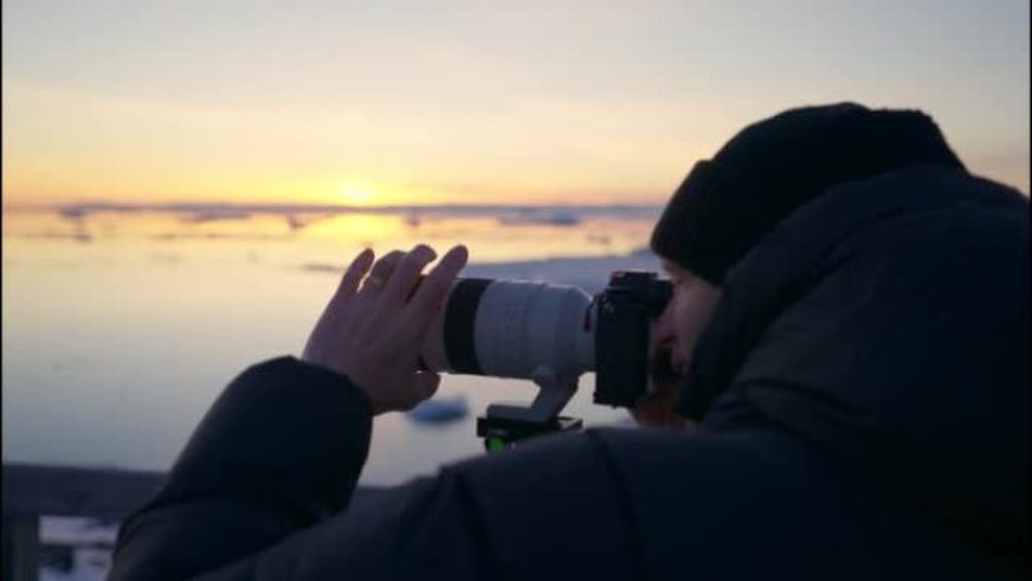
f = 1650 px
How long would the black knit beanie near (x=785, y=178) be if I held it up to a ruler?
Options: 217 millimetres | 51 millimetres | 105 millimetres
217 millimetres
